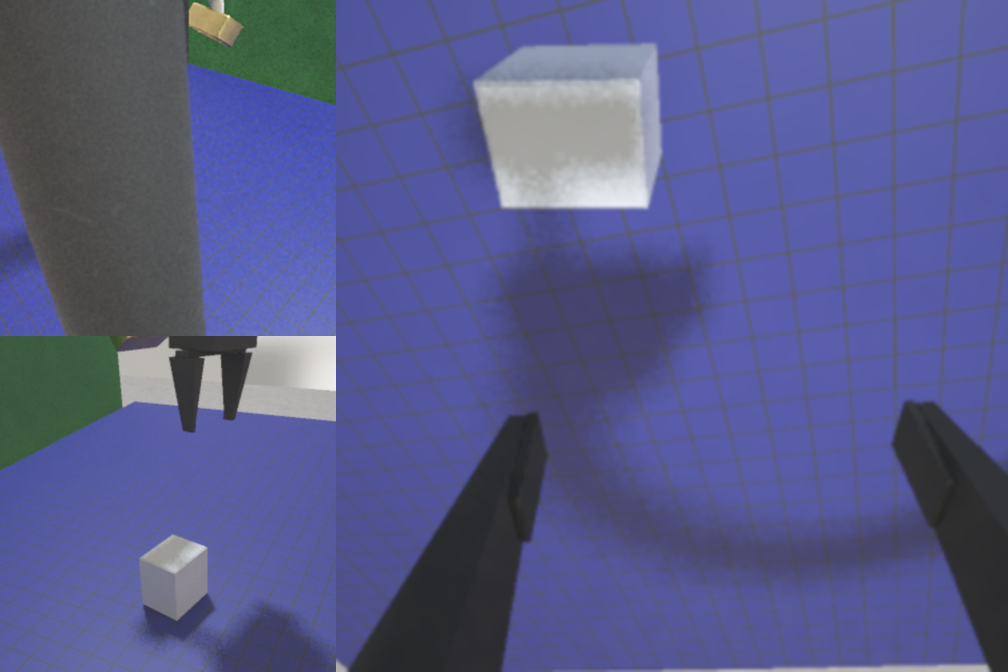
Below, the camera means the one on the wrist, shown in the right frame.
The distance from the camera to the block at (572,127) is 7.7 inches.
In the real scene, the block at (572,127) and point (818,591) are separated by 17.6 inches, point to point.
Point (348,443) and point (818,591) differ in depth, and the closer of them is point (348,443).
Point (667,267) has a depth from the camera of 11.8 inches.
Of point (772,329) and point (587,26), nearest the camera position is point (587,26).
